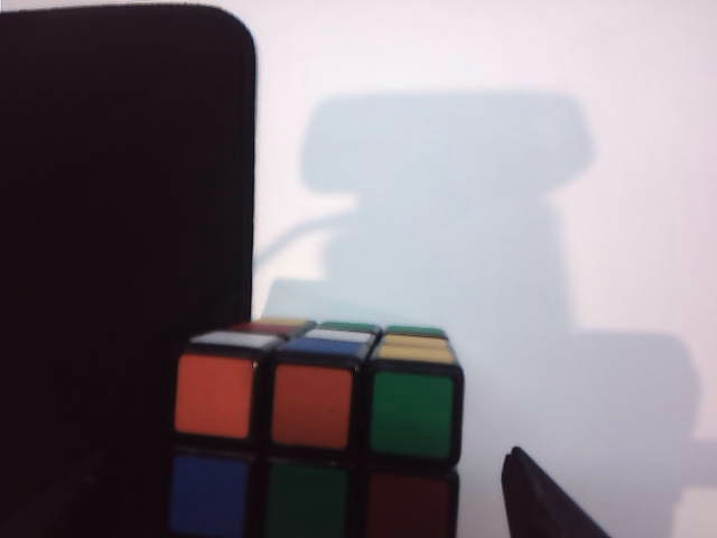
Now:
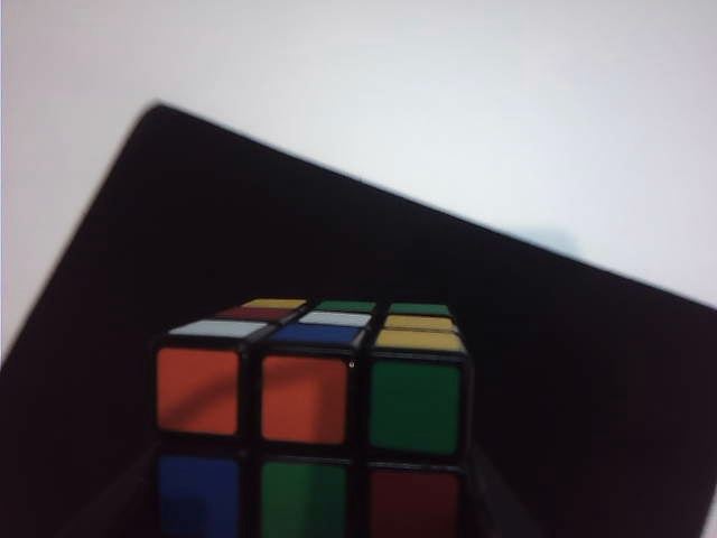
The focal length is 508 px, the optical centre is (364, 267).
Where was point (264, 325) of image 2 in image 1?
on the gripper
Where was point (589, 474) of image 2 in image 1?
[102, 321]
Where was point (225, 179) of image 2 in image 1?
out of view
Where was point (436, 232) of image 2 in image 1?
out of view
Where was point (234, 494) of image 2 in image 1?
on the gripper
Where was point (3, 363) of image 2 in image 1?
out of view
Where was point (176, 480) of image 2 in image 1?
on the gripper
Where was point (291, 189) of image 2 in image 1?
out of view
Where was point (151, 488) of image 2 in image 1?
on the gripper
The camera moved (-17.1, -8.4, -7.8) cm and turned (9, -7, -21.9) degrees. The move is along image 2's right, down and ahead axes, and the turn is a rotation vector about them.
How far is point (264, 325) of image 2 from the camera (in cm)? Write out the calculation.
In image 1: it moves with the camera, so can't triangulate
Depth: about 10.5 cm
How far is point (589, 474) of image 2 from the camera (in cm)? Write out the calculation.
In image 1: (102, 321)
Lens distortion: small
Corrected for the turn = (102, 321) rotated by (-9, 7, 21.9) degrees = (156, 309)
Disparity in x = 156 - 589 = -433 px
Pixels from centre = 156 - 364 = -208 px
Depth = (focal length * move right - pixels from centre * move ahead) / disparity = (508 * (-17.1) - (-208) * (-7.8)) / (-433) = (-8686.8 - 1622.4) / (-433) = -10309.2 / (-433) = 23.8 cm
